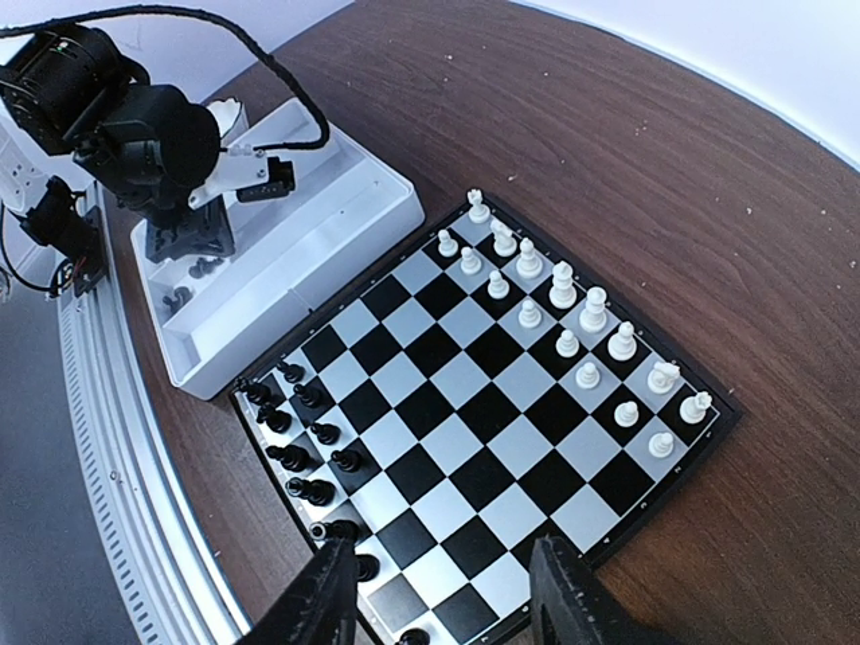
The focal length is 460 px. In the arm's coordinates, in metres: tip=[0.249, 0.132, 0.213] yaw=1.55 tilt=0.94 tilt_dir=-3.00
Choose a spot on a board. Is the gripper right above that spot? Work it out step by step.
Board: pixel (491, 456)
Going straight down, the gripper lands at: (511, 554)
Gap right in the image ≈ -0.010 m
Gap up in the image ≈ 0.065 m
Image right, in the arm's axes = (cos(yaw), sin(yaw)) = (cos(1.55), sin(1.55)) = (0.021, 1.000)
Image up, in the arm's axes = (-sin(yaw), cos(yaw)) = (-1.000, 0.021)
Move = gap right · image right + gap up · image up = -0.010 · (0.021, 1.000) + 0.065 · (-1.000, 0.021) = (-0.065, -0.009) m
New position = tip + move = (0.249, 0.132) + (-0.065, -0.009) = (0.184, 0.123) m
Distance to move = √((-0.065)² + (-0.009)²) = 0.066 m
Lined up (within 0.02 m)? 0.066 ≥ 0.02, so no
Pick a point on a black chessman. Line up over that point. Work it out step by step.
Black chessman: pixel (317, 491)
Going straight down, the gripper lands at: (511, 554)
Gap right in the image ≈ -0.128 m
Gap up in the image ≈ 0.042 m
Image right, in the arm's axes = (cos(yaw), sin(yaw)) = (cos(1.55), sin(1.55)) = (0.021, 1.000)
Image up, in the arm's axes = (-sin(yaw), cos(yaw)) = (-1.000, 0.021)
Move = gap right · image right + gap up · image up = -0.128 · (0.021, 1.000) + 0.042 · (-1.000, 0.021) = (-0.045, -0.127) m
New position = tip + move = (0.249, 0.132) + (-0.045, -0.127) = (0.204, 0.005) m
Distance to move = √((-0.045)² + (-0.127)²) = 0.135 m
Lined up before moving (within 0.02 m)? 0.135 ≥ 0.02, so no
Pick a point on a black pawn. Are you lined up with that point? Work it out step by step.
Black pawn: pixel (327, 433)
Going straight down, the gripper lands at: (511, 554)
Gap right in the image ≈ -0.124 m
Gap up in the image ≈ 0.084 m
Image right, in the arm's axes = (cos(yaw), sin(yaw)) = (cos(1.55), sin(1.55)) = (0.021, 1.000)
Image up, in the arm's axes = (-sin(yaw), cos(yaw)) = (-1.000, 0.021)
Move = gap right · image right + gap up · image up = -0.124 · (0.021, 1.000) + 0.084 · (-1.000, 0.021) = (-0.087, -0.122) m
New position = tip + move = (0.249, 0.132) + (-0.087, -0.122) = (0.162, 0.010) m
Distance to move = √((-0.087)² + (-0.122)²) = 0.150 m
Lined up (within 0.02 m)? 0.150 ≥ 0.02, so no
